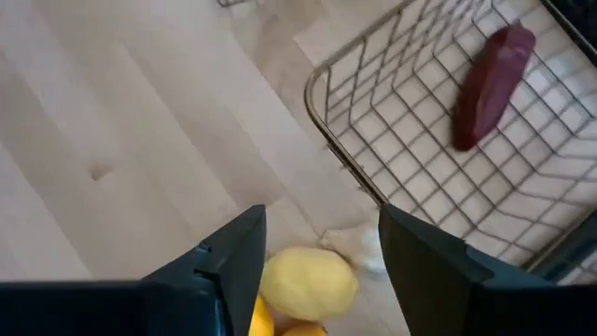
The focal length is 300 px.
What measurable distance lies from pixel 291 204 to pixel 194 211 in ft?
0.286

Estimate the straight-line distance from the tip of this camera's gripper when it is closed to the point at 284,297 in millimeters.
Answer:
140

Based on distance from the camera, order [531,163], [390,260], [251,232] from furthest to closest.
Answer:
[531,163], [390,260], [251,232]

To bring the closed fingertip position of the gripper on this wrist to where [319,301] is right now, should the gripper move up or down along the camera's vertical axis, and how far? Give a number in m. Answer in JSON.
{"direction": "down", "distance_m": 0.079}

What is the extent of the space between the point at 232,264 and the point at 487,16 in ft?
1.162

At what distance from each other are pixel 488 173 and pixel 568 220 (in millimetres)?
83

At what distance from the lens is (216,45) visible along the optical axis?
0.291 m

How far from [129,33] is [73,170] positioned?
0.141 metres

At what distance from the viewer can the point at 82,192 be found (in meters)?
0.272

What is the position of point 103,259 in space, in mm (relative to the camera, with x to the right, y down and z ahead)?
(-172, 80, 265)

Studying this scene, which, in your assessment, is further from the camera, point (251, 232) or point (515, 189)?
point (515, 189)

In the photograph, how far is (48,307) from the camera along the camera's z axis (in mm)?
36

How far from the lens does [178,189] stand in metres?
0.273

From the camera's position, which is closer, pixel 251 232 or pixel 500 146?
pixel 251 232

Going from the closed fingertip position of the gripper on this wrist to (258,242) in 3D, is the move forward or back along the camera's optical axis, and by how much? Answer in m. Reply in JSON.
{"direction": "back", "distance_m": 0.019}

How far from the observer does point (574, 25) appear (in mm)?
296

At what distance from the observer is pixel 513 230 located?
27.2 centimetres

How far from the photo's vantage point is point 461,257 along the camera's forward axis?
67 millimetres

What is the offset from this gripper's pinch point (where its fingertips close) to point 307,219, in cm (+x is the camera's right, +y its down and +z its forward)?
(-0.2, 2.8, 16.2)

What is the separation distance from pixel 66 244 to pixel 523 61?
436 mm

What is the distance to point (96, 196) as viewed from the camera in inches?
10.68

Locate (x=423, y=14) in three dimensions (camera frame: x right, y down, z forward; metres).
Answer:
(0.117, -0.143, 0.279)

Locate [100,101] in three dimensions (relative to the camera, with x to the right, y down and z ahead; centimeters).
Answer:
(-18.6, -6.3, 28.2)

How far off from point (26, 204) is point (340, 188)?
0.932ft

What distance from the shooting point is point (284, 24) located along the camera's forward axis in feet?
0.965

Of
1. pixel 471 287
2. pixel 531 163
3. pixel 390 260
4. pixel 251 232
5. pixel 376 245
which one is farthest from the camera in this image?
pixel 531 163

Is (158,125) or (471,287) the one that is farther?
(158,125)
